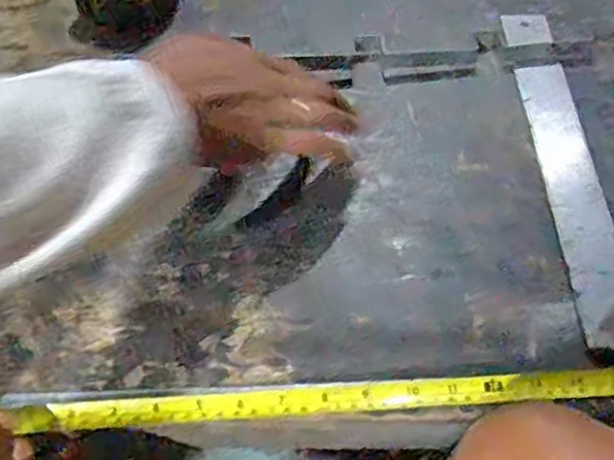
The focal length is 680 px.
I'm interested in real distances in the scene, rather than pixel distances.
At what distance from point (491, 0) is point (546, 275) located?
0.313 meters

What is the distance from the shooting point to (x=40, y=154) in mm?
294

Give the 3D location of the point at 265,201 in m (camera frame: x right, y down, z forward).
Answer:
(-0.029, -0.021, 0.510)

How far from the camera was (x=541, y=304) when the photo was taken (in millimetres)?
451

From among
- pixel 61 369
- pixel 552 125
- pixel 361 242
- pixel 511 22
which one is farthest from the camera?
pixel 511 22

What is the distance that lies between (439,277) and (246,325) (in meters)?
0.137

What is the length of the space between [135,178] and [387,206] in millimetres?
222

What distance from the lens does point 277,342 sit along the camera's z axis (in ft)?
1.471

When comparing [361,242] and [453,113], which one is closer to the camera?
[361,242]

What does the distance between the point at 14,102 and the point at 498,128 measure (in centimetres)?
37.1

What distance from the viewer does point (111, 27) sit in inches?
24.11

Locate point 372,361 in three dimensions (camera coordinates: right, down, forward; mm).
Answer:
(44, 86, 440)

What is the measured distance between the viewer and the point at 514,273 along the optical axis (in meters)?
0.468

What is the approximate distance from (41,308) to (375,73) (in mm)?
319

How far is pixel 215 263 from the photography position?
0.483 m

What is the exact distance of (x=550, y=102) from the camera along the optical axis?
55.6 cm

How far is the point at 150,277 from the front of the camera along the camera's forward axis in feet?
1.568

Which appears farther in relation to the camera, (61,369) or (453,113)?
(453,113)

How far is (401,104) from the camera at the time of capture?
560 mm

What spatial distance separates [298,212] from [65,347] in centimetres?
18.1

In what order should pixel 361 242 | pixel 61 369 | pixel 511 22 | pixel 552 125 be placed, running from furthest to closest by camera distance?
1. pixel 511 22
2. pixel 552 125
3. pixel 361 242
4. pixel 61 369

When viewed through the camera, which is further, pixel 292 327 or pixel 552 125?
pixel 552 125

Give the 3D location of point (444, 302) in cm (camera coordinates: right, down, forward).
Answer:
(9.5, 5.0, 45.8)
